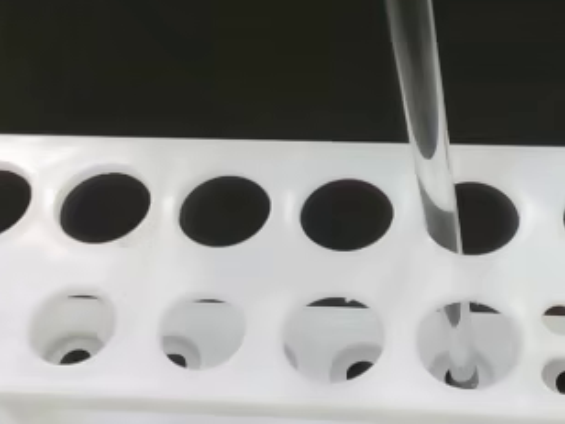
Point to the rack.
x=257, y=281
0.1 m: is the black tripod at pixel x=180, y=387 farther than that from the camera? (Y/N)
can't see any black tripod
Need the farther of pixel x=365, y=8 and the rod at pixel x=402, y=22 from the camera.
pixel x=365, y=8
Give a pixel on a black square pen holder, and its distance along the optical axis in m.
not in frame
